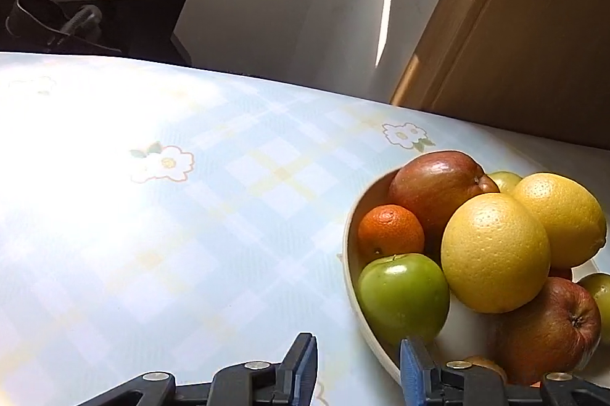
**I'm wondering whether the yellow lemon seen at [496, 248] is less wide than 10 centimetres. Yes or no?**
yes

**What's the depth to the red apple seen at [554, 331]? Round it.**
Close to 22 centimetres.

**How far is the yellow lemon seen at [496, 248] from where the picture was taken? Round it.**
22 centimetres or so.

